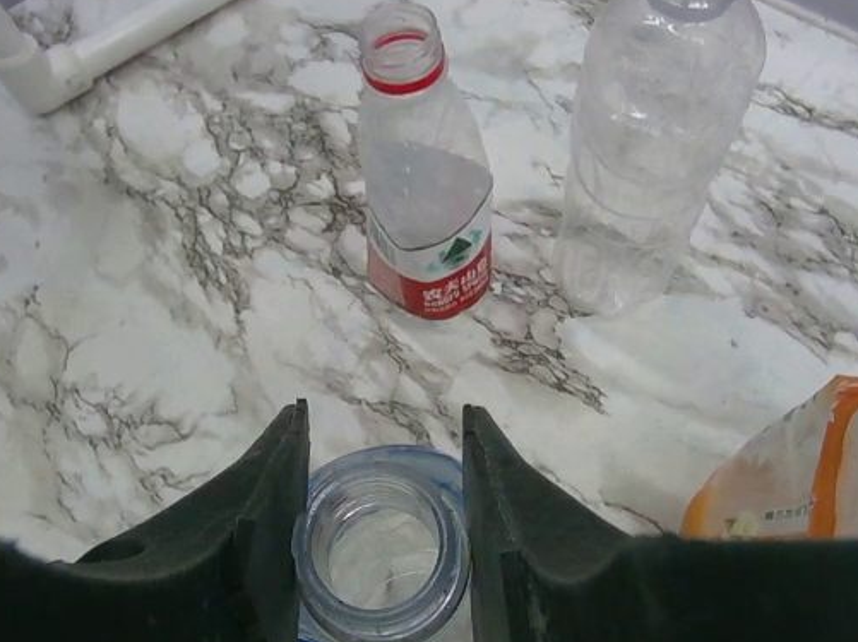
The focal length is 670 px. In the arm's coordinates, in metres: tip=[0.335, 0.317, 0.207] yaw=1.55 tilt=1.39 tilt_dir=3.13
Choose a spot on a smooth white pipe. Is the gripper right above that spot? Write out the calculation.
Smooth white pipe: at (101, 50)
Spot straight below the gripper: (433, 579)
Error right in the image: about -0.225 m
Error up in the image: about 0.349 m
Image right, in the arm's axes = (cos(yaw), sin(yaw)) = (cos(1.55), sin(1.55)) = (0.021, 1.000)
Image up, in the arm's axes = (-sin(yaw), cos(yaw)) = (-1.000, 0.021)
Move = error right * image right + error up * image up = -0.225 * (0.021, 1.000) + 0.349 * (-1.000, 0.021) = (-0.354, -0.218) m
Target = tip + move = (0.335, 0.317) + (-0.354, -0.218) = (-0.019, 0.099) m
Length of the move = sqrt((-0.354)^2 + (-0.218)^2) = 0.416 m
Lined up (within 0.02 m)? 0.416 >= 0.02, so no
